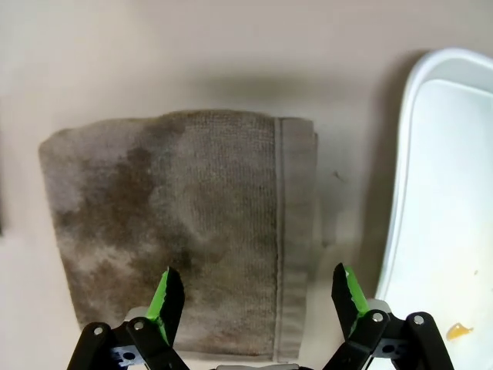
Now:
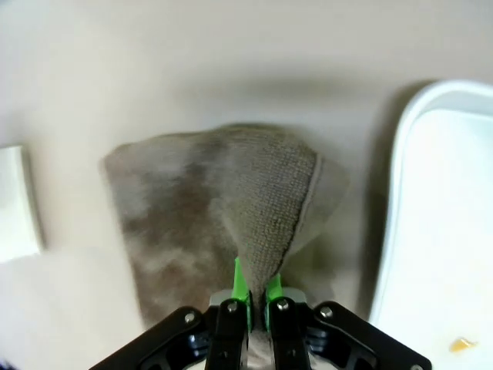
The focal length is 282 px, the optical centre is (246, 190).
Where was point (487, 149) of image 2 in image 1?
[483, 126]
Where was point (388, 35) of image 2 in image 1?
[385, 3]
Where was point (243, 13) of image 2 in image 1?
out of view
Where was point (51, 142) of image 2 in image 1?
[10, 116]
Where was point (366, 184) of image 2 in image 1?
[364, 157]
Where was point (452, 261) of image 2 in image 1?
[451, 243]
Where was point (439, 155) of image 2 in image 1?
[438, 128]
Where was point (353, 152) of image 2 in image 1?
[351, 121]
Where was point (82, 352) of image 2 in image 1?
[48, 357]
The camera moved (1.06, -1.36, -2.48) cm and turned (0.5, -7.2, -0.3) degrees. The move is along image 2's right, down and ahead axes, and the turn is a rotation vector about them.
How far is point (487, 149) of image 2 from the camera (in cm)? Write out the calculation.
Same point in image 1: (483, 126)
Lens distortion: too large to triangulate
Depth by eye ≈ 14.5 cm
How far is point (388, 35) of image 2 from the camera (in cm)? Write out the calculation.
Same point in image 1: (385, 3)
Lens distortion: too large to triangulate
Depth by eye ≈ 14.3 cm
